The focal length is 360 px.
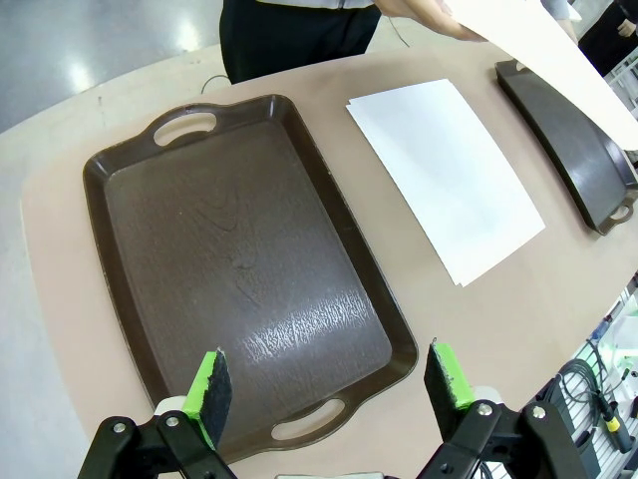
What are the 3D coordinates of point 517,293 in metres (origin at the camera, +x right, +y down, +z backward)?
(0.288, 0.072, -0.464)

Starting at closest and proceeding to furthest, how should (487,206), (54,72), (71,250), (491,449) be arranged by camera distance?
(491,449) → (71,250) → (487,206) → (54,72)

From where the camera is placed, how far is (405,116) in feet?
1.697

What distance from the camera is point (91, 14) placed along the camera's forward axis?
1492 mm

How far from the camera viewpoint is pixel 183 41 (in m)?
1.534

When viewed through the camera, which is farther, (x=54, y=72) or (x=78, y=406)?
(x=54, y=72)

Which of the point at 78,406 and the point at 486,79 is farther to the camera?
the point at 486,79

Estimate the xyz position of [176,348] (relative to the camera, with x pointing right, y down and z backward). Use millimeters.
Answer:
(-153, 113, -359)

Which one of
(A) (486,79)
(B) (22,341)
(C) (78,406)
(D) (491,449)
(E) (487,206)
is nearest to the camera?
(D) (491,449)

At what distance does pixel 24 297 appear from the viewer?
107.8cm

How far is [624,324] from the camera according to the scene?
63.1 centimetres

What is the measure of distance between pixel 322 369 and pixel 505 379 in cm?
25.8

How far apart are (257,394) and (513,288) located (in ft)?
1.231

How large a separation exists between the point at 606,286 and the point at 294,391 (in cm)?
58.1

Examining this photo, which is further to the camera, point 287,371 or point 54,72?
point 54,72

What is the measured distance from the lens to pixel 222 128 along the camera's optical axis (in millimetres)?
443

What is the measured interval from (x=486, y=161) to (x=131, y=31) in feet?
6.172

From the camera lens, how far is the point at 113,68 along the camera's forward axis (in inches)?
55.76

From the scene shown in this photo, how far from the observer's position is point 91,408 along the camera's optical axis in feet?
1.053

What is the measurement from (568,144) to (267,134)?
592 mm

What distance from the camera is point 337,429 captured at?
0.335m

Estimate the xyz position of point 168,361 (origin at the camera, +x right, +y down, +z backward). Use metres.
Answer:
(-0.162, 0.127, -0.353)

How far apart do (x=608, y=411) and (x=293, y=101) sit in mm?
910
